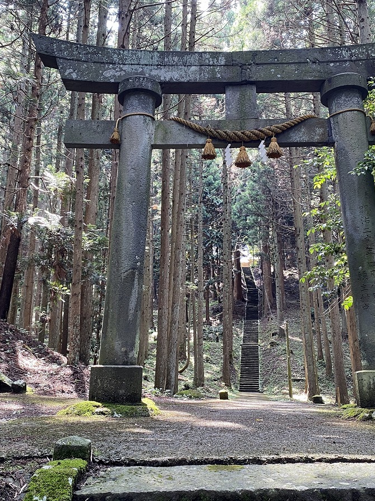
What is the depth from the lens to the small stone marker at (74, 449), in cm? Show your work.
Opposite edges: (53, 447), (91, 448)
Actual span parallel to the image plane: about 23.0 cm
Span in pixels = sqrt((91 - 53)^2 + (448 - 447)^2) = 38 px
Focal length: about 410 px
Depth = focal length * actual span / span in pixels = 410 * 23.0 / 38 = 248.2 cm
